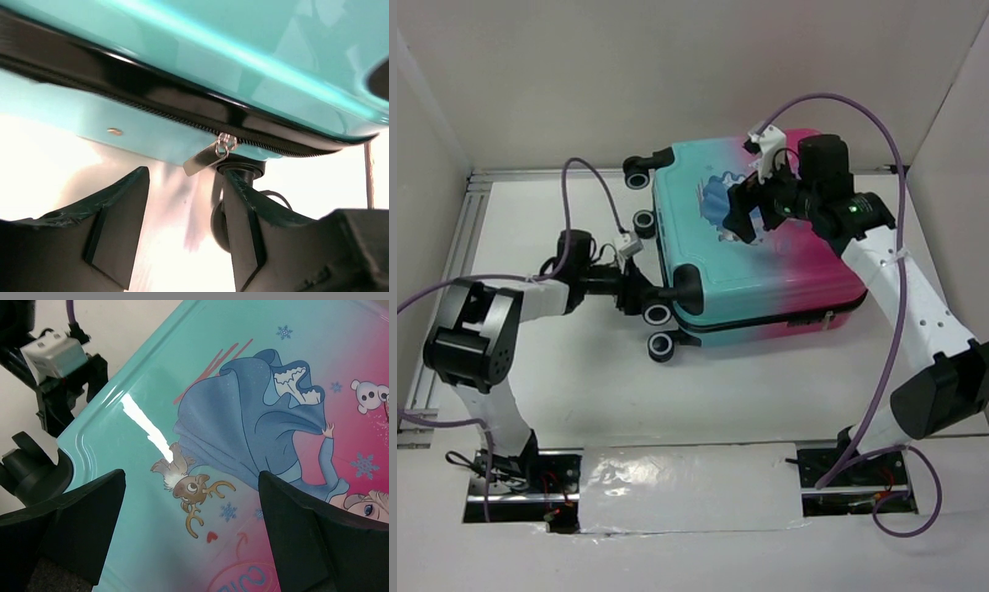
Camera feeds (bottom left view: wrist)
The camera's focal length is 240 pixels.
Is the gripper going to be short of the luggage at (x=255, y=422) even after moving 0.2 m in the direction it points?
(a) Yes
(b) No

(b) No

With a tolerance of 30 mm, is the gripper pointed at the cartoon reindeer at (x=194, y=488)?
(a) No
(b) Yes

(a) No

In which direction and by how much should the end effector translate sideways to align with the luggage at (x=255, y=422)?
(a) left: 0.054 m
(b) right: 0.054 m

(b) right: 0.054 m

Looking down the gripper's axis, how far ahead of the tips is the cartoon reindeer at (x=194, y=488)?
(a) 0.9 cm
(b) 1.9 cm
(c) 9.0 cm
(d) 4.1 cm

(b) 1.9 cm

